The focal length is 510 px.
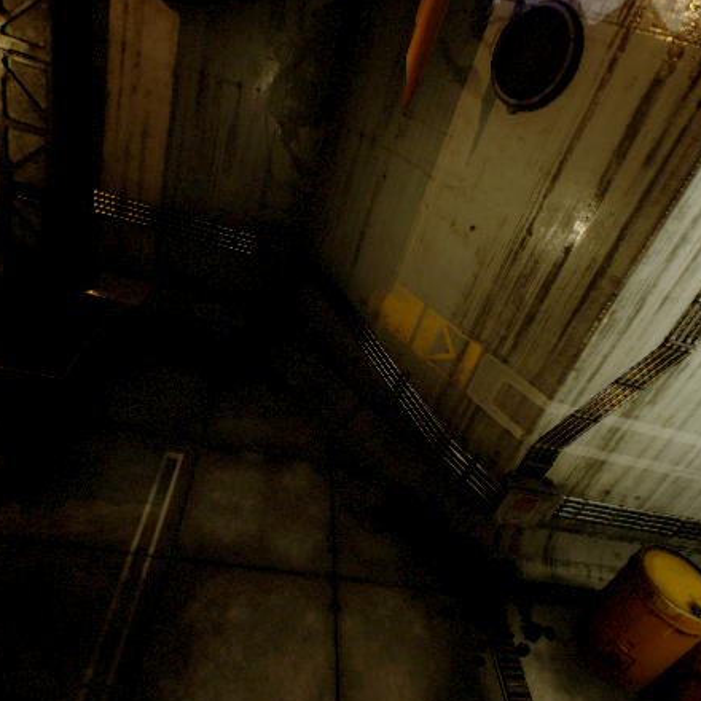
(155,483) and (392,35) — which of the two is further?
(392,35)

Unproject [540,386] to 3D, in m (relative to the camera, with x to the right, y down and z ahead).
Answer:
(1.80, 0.34, 4.71)

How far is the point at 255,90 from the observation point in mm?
6313

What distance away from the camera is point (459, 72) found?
500 cm

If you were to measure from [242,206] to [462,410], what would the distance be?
13.3 ft

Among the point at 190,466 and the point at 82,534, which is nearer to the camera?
the point at 82,534

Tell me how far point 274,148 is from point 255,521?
4.57m

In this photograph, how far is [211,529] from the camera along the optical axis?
16.0ft

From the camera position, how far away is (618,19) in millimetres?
3883

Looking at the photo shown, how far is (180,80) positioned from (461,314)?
14.2 feet

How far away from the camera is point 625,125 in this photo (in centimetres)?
392

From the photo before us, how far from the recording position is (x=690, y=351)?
14.3ft

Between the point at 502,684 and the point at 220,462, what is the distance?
348 cm

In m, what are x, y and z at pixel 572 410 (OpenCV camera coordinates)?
(2.11, 0.57, 4.71)

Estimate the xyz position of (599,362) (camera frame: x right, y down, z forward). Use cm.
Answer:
(223, 11, 443)

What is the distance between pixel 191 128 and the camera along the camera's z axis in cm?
651

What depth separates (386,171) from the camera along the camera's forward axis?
5.88 metres

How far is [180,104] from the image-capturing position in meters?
6.37

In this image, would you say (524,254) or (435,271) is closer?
(524,254)

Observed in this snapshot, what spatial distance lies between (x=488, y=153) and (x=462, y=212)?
0.59 meters

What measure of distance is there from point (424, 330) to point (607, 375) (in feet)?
6.45

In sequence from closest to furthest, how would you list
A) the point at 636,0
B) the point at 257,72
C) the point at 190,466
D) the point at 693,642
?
1. the point at 636,0
2. the point at 693,642
3. the point at 190,466
4. the point at 257,72

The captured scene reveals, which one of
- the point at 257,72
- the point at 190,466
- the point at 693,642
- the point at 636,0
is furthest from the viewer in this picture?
the point at 257,72
